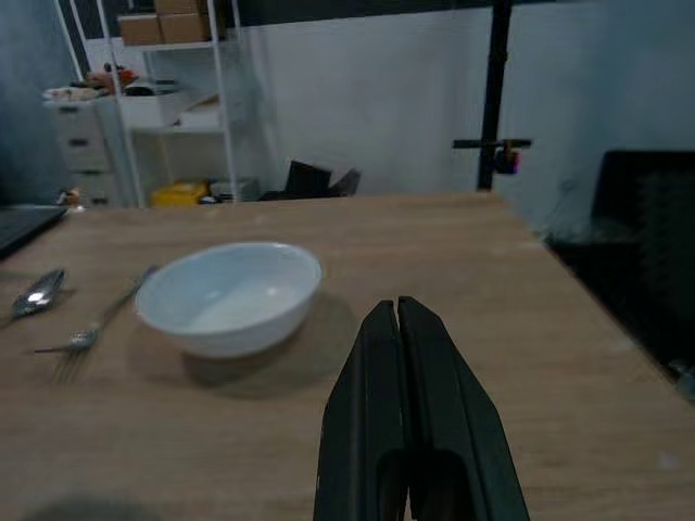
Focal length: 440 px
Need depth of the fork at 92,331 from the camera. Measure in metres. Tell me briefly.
Estimated at 0.401 m.
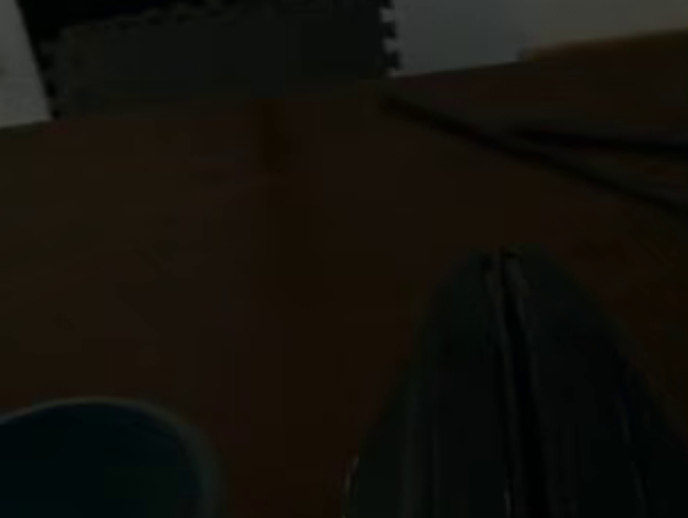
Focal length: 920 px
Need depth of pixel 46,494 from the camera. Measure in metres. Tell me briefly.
Estimated at 0.287 m.
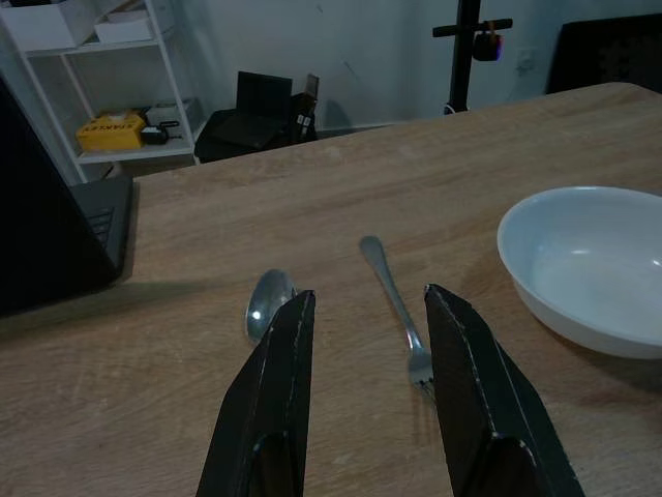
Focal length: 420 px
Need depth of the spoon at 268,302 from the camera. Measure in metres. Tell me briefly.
Estimated at 0.301 m.
